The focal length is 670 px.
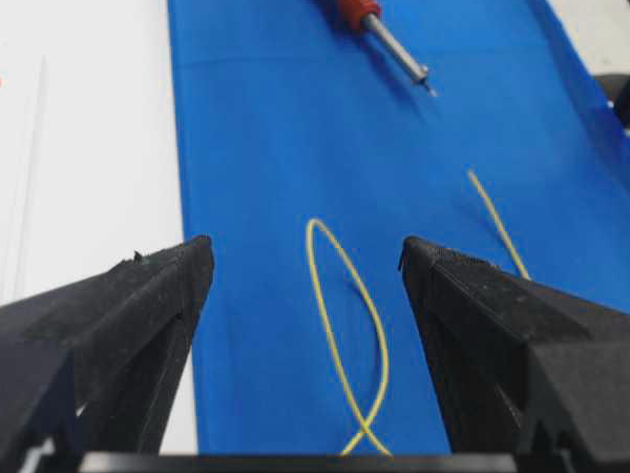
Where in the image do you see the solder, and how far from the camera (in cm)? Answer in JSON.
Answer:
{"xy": [384, 360], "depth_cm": 34.7}

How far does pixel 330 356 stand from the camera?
348 mm

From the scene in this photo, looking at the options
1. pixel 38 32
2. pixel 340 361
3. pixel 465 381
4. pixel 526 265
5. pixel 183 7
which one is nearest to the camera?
pixel 465 381

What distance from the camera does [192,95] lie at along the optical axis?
456 mm

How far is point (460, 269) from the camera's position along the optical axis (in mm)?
129

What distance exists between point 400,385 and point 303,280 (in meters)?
0.078

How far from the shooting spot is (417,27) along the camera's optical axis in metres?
0.529

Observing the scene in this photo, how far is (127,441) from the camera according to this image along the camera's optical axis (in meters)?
0.123

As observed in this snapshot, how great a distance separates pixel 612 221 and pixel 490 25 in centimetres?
20.2

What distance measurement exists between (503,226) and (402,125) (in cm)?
10.1

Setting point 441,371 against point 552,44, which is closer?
point 441,371

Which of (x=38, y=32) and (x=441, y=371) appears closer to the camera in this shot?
(x=441, y=371)

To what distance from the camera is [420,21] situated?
0.534 m

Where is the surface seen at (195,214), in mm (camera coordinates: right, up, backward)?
(-71, 13, -394)

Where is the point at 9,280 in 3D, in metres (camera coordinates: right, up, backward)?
(-0.155, -0.022, -0.336)

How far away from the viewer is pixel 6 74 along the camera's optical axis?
41.6cm

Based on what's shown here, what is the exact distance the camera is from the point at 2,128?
369 mm

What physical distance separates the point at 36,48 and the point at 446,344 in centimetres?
40.4
